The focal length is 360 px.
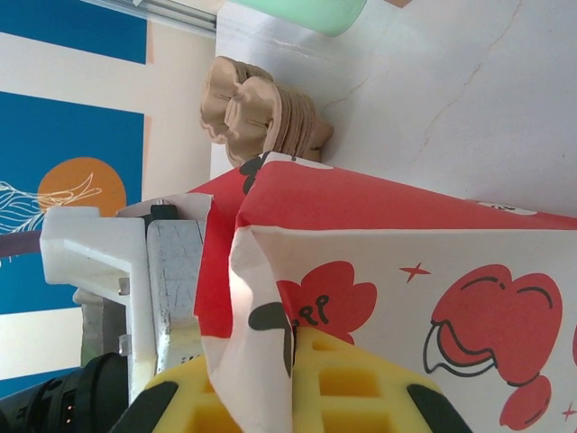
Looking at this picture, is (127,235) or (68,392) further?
(68,392)

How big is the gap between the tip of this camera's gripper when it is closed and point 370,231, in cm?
3.7

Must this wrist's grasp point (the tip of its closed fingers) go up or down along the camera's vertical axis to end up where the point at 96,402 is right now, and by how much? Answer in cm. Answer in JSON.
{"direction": "down", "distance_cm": 4.2}

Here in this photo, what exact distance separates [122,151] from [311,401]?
79.9 centimetres

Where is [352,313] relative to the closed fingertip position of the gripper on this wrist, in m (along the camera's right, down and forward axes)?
(0.017, -0.006, 0.006)

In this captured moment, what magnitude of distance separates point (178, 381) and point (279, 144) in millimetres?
312

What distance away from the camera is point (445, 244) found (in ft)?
0.350

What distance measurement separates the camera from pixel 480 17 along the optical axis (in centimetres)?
26.2

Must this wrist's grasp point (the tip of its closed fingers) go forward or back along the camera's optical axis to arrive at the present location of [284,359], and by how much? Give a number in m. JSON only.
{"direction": "back", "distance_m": 0.034}

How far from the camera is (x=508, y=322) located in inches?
4.99

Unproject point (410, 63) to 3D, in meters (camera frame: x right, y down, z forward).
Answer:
(0.111, -0.138, 0.317)

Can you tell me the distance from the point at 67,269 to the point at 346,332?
95 mm

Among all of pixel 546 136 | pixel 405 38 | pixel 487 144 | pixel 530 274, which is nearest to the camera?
pixel 530 274

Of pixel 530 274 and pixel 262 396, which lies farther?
pixel 530 274

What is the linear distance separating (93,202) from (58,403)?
662 millimetres

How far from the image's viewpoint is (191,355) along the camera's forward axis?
0.100m

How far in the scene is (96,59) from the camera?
723 millimetres

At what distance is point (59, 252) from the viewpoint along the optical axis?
115 mm

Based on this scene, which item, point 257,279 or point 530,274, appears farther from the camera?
point 530,274

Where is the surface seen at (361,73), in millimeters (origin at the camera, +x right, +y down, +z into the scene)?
(78, -151, 372)

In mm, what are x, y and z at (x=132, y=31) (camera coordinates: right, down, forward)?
(-332, -400, 758)

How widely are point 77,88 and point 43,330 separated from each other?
1.572 ft

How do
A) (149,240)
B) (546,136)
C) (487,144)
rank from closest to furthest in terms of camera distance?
1. (149,240)
2. (546,136)
3. (487,144)

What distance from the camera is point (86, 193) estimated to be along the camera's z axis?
71.8 centimetres

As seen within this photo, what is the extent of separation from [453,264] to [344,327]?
0.040 meters

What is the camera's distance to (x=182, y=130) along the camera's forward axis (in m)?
0.823

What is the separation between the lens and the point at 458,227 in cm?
11.0
